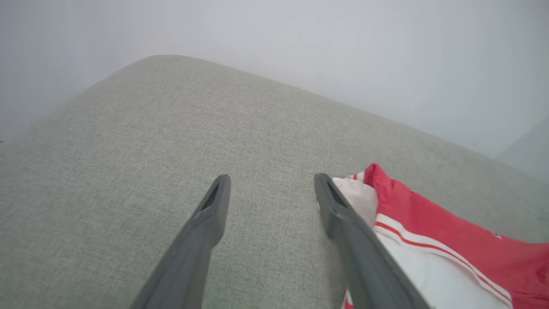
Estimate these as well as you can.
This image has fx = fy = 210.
Taking depth into account, point x=302, y=155 and point x=434, y=188 are 19.5 centimeters apart.
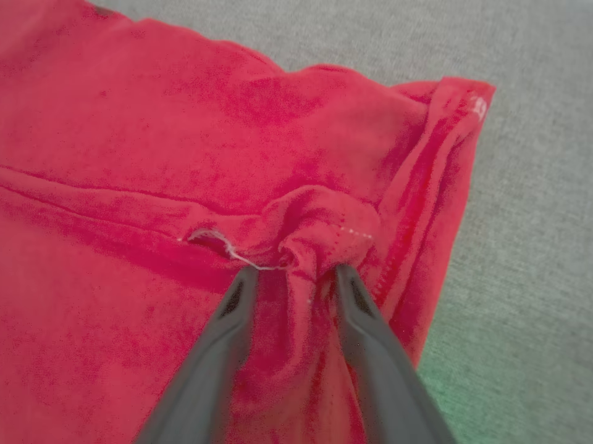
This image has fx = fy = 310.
Taking depth into account, point x=327, y=171 and point x=207, y=235 are 5.2 centimeters apart.
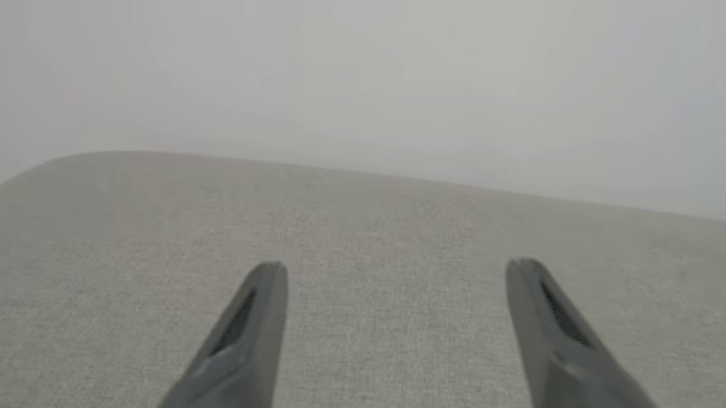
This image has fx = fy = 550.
Taking depth into account, point x=260, y=234 and point x=413, y=172 are 33.1 centimeters apart.
